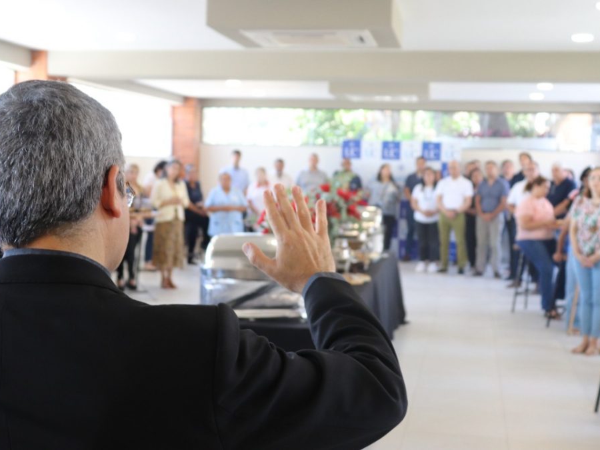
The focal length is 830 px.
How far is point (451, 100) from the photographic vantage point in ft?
49.4

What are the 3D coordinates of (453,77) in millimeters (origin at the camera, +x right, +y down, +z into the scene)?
(1784, -1729, 9817)

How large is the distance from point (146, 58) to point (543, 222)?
17.0 ft

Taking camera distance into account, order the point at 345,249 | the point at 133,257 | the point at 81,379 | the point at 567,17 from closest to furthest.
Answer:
the point at 81,379
the point at 345,249
the point at 567,17
the point at 133,257

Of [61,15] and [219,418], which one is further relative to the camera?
[61,15]

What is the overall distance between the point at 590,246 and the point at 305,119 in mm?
9898

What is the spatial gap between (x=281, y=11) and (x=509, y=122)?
31.4 ft

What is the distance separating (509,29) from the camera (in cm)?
811

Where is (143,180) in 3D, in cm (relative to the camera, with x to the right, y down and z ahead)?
(-262, -75, 1382)

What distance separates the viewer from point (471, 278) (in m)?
11.5

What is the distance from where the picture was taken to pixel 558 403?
5.17 m

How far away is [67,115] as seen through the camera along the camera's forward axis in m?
0.95

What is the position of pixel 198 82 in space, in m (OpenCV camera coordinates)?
(-1.61, -2.25, 13.10)

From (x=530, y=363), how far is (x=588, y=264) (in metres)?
0.87

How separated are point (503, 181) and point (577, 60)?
2676mm

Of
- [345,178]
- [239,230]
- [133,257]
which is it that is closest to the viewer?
[133,257]

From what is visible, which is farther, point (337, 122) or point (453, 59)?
point (337, 122)

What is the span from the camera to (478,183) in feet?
40.5

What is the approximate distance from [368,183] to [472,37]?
214 inches

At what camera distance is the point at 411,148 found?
14098mm

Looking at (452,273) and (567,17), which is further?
(452,273)

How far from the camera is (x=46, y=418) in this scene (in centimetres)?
86

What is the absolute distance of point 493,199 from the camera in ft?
39.0
